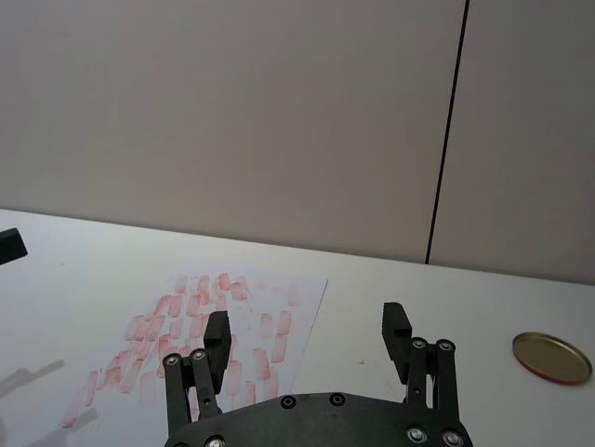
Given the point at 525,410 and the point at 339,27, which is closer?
the point at 525,410

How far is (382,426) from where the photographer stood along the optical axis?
96 millimetres

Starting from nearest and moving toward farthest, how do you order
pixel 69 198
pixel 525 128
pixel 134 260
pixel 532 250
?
pixel 525 128 → pixel 532 250 → pixel 134 260 → pixel 69 198

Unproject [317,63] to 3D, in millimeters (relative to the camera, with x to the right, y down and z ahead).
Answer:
(25, -193, 441)

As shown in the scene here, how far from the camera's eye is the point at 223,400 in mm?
319

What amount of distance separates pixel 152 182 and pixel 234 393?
375 mm

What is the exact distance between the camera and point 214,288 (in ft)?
1.502

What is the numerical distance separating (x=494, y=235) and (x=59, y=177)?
682 millimetres

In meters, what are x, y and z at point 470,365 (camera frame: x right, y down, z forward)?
(0.167, 0.136, 0.348)

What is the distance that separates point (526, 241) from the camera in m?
0.457

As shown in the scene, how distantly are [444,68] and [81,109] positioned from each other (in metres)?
0.519

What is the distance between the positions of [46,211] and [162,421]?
20.79 inches

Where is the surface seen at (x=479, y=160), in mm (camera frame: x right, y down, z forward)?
(217, -75, 434)

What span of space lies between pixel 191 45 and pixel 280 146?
174 millimetres

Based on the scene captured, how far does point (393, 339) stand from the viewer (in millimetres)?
151

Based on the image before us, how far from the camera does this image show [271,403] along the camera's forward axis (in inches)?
4.15

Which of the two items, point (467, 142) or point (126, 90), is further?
point (126, 90)

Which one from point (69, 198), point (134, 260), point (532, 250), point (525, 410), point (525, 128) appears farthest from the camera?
point (69, 198)

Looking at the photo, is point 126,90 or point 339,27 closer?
point 339,27

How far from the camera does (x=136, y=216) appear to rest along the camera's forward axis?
61.4 centimetres

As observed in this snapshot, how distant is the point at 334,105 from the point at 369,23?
9.7 cm

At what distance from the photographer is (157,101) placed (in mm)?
520

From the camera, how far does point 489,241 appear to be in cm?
47.0
